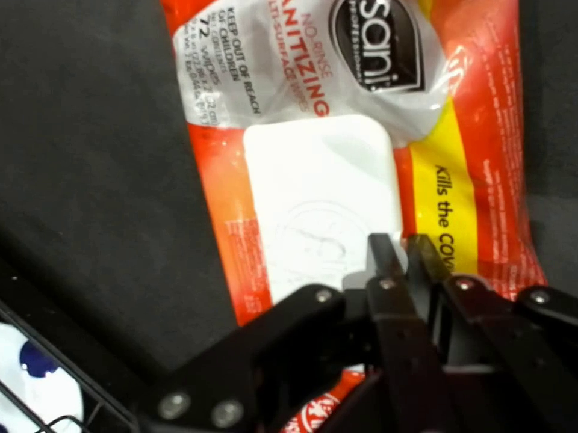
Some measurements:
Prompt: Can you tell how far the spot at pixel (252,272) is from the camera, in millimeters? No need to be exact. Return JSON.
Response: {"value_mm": 198}

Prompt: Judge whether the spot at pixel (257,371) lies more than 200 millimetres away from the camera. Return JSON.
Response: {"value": false}

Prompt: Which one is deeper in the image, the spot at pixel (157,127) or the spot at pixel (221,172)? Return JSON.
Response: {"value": "spot at pixel (157,127)"}

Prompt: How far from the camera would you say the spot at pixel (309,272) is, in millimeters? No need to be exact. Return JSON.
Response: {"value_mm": 186}

